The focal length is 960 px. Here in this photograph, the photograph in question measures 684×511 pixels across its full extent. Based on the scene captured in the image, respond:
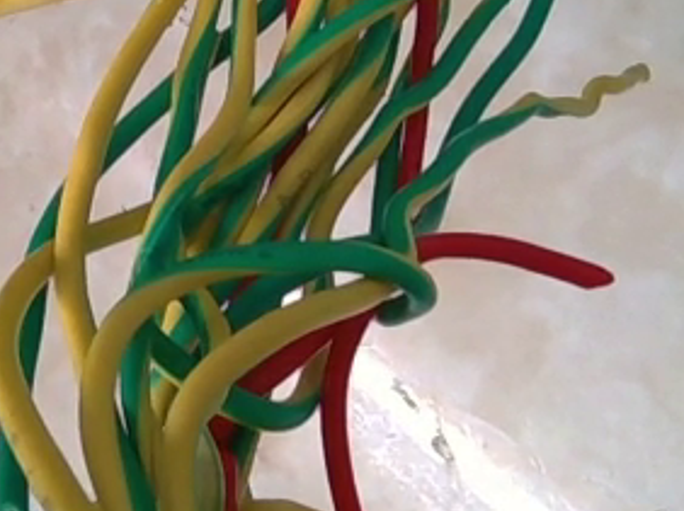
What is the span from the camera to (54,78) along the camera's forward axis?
336 millimetres

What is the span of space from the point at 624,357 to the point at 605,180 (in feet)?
0.141

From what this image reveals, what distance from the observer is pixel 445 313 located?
0.870ft

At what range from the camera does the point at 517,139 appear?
25.4 centimetres

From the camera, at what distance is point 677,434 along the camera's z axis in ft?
0.780

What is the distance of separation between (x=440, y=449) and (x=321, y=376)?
17.5 cm

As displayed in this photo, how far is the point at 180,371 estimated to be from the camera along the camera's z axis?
0.086m

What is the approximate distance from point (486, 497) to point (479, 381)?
3.0 centimetres

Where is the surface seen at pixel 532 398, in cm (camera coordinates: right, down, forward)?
(4.7, 3.6, 25.4)

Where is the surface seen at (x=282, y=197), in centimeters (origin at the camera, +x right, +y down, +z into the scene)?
(-0.6, -0.6, 9.9)

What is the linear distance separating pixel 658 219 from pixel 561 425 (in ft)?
0.184

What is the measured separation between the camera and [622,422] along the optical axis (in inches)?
9.60

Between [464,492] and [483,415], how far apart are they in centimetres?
2.2

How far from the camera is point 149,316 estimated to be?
83 mm

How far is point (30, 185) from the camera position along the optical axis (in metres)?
0.344

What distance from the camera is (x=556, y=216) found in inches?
9.84

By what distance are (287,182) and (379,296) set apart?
0.016m

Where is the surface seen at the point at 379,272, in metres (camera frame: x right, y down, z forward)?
(0.003, 0.001, 0.091)
